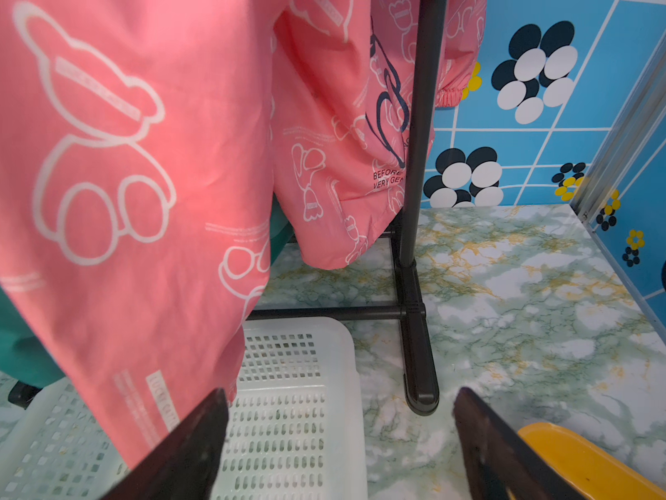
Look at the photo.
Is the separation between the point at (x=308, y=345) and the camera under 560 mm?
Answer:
Yes.
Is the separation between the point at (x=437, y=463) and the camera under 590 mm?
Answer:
Yes.
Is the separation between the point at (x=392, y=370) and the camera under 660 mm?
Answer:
Yes.
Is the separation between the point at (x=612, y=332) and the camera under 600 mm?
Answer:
Yes.
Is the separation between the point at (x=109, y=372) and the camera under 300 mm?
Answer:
Yes.
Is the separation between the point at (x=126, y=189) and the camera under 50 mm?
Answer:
No.
